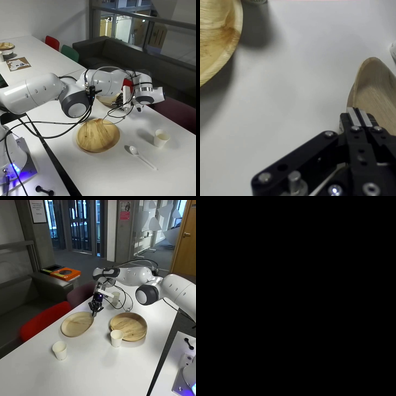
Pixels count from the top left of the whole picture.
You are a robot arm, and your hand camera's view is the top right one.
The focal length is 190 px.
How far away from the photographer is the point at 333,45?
12.87 inches

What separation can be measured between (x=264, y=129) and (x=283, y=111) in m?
0.03

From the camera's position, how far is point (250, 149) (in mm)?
198

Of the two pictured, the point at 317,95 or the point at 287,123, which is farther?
the point at 317,95

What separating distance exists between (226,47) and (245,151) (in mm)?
105

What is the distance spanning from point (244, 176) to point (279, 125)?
0.209 ft

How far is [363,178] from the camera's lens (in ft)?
0.24

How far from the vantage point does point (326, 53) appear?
12.18 inches

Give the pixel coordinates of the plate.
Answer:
(387, 101)

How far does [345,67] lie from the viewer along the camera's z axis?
1.038 ft

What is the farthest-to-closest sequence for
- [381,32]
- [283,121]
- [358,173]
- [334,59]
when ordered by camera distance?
1. [381,32]
2. [334,59]
3. [283,121]
4. [358,173]

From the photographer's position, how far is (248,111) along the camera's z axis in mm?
214

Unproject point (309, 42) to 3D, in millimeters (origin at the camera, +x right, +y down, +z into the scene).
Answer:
(19, -90, 302)

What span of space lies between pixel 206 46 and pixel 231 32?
1.12 inches

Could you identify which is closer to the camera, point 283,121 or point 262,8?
point 283,121

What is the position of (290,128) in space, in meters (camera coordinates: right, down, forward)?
(-0.008, 0.037, 0.227)

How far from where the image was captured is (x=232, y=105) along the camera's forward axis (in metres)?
0.21

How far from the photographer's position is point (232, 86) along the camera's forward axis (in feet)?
0.71
